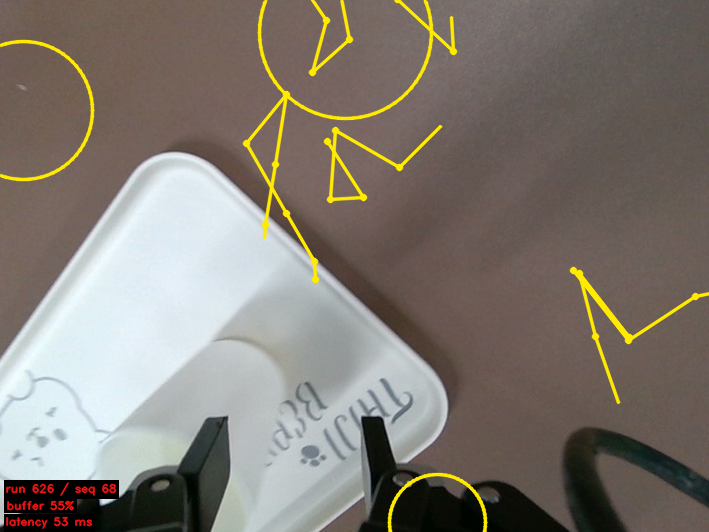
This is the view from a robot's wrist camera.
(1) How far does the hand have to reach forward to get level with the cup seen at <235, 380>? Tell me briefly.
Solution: 0.079 m or so.
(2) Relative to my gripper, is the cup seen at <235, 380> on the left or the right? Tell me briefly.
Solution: Left for the cup seen at <235, 380>.
